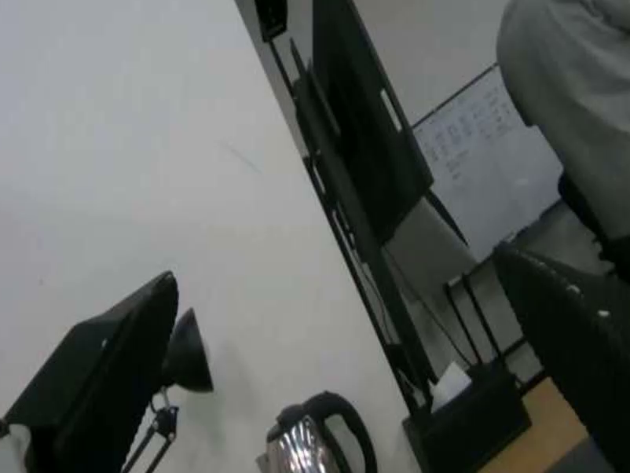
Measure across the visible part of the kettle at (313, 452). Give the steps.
Physical size ≈ 20.5 cm
Endpoints: (267, 454), (373, 450)
Size in pixels = sqrt((373 - 267)^2 + (454 - 450)^2) = 106 px
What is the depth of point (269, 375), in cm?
81.7
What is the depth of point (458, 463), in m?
0.68
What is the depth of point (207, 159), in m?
0.89
